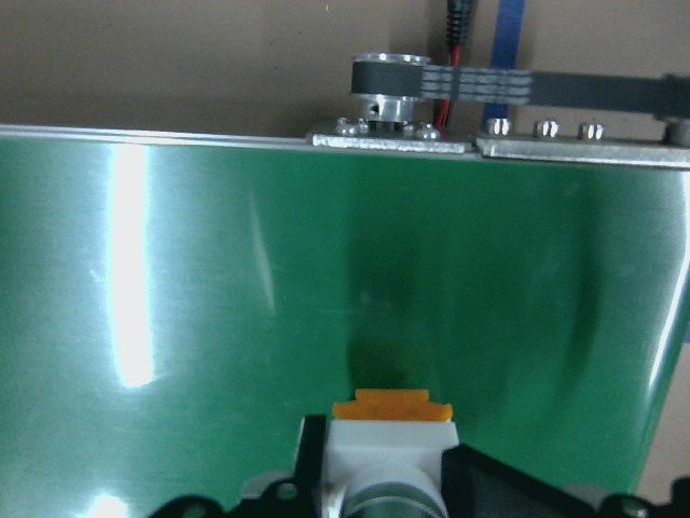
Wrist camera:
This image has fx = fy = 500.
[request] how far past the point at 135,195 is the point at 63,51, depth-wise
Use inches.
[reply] 1.9
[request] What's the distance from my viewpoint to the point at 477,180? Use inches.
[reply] 5.8
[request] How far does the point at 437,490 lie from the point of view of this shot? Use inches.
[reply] 5.1
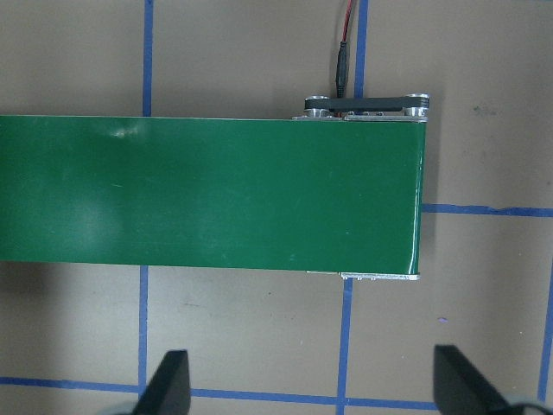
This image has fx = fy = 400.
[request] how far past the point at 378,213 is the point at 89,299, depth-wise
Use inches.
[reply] 3.5
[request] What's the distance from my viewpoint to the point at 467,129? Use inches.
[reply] 17.7
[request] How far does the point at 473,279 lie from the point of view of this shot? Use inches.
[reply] 18.3
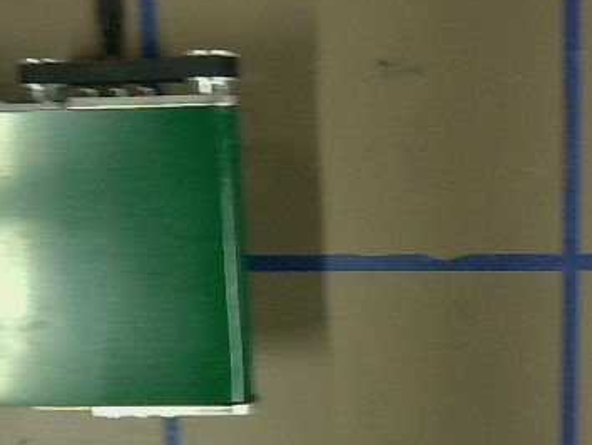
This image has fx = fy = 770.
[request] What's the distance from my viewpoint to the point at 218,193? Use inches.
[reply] 15.2
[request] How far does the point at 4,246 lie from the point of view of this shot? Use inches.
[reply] 15.8
